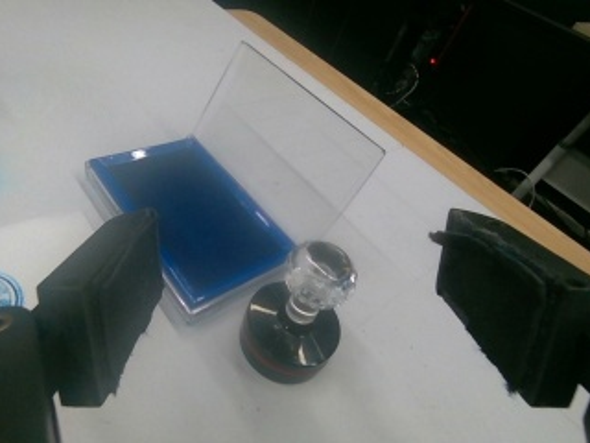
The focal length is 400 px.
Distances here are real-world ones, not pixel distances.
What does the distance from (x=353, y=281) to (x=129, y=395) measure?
0.387ft

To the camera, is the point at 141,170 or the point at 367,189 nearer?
the point at 141,170

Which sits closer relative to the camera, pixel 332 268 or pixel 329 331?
pixel 332 268

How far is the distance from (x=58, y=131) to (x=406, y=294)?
0.29 metres

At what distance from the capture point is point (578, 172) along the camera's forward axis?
1.49m

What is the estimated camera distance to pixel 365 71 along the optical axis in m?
1.64

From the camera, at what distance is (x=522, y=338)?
0.245 feet

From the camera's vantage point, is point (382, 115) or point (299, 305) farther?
point (382, 115)

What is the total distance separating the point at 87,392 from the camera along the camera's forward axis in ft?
0.21

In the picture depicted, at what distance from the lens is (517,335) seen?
0.08 meters

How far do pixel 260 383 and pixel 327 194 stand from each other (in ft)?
0.40

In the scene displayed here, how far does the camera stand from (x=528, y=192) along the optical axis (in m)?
1.59

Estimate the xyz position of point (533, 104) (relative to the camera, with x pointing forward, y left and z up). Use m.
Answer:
(1.558, -0.895, 0.441)

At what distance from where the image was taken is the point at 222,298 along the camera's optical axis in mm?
224

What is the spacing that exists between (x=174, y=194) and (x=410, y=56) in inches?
73.23

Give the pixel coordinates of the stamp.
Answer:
(297,309)

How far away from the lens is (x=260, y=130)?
29.3cm

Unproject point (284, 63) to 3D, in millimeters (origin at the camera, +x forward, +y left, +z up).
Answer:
(511, 13, 202)
